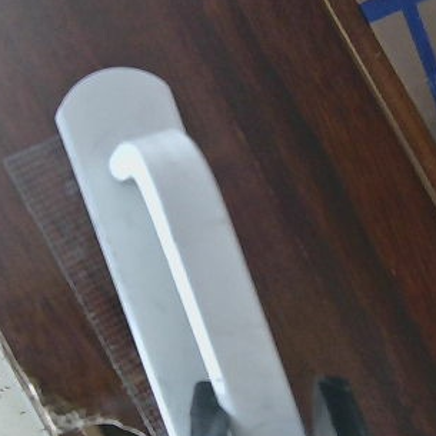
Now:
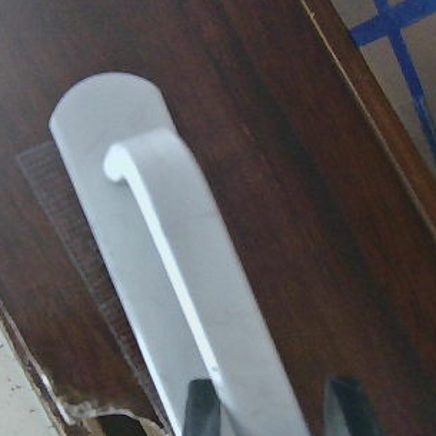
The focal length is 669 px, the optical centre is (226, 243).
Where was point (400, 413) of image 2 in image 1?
[411, 411]
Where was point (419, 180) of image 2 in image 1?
[432, 166]
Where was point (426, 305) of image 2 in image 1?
out of view
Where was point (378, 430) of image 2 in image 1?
on the gripper
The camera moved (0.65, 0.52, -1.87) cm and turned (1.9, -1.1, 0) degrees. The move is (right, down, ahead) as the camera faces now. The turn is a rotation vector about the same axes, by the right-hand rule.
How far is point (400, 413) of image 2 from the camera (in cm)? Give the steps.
Same point in image 1: (411, 411)
Lens distortion: small
With the camera's turn undone = (411, 411) rotated by (-1.9, 1.1, 0) degrees = (427, 436)
Parallax in x = 427 - 400 = 27 px
Pixels from centre = 427 - 226 = 201 px
Depth = (focal length * move right - pixels from centre * move ahead) / parallax = (669 * 0.65 - 201 * (-1.87)) / 27 = (434.85 - (-375.87)) / 27 = 810.72 / 27 = 30.0 cm
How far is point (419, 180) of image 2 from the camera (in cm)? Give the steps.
Same point in image 1: (432, 166)
Lens distortion: small
With the camera's turn undone = (432, 166) rotated by (-1.9, 1.1, 0) degrees = (445, 188)
Parallax in x = 445 - 419 = 26 px
Pixels from centre = 445 - 226 = 219 px
Depth = (focal length * move right - pixels from centre * move ahead) / parallax = (669 * 0.65 - 219 * (-1.87)) / 26 = (434.85 - (-409.53)) / 26 = 844.38 / 26 = 32.5 cm
